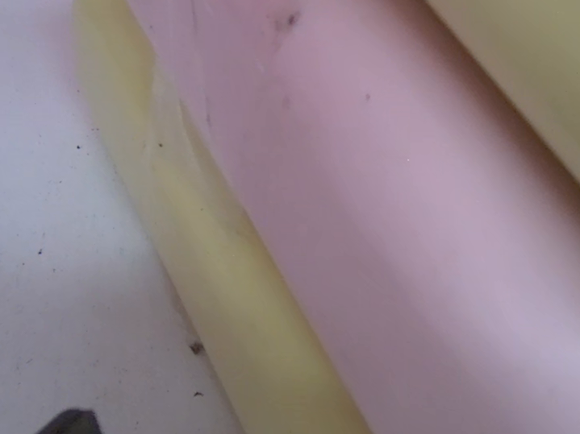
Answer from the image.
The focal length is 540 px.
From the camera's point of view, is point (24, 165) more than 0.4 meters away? No.
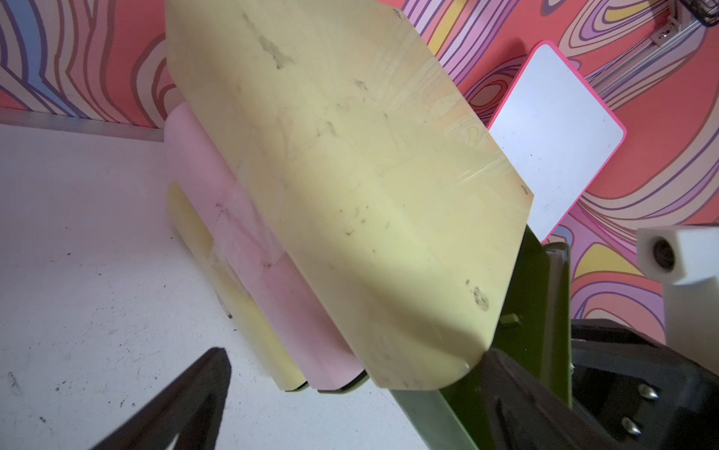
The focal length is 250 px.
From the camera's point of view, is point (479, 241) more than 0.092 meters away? Yes.
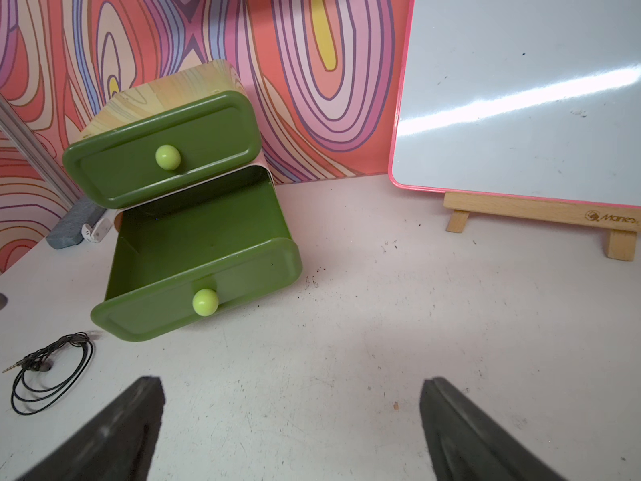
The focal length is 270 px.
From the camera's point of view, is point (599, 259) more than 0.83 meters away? No.
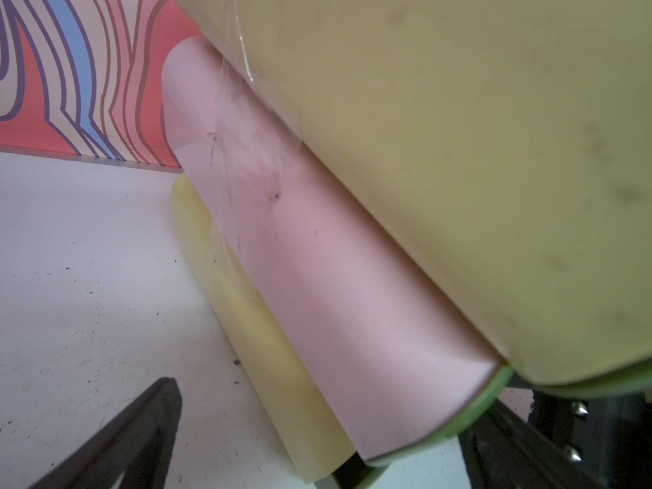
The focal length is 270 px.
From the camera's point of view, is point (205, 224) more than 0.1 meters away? Yes.
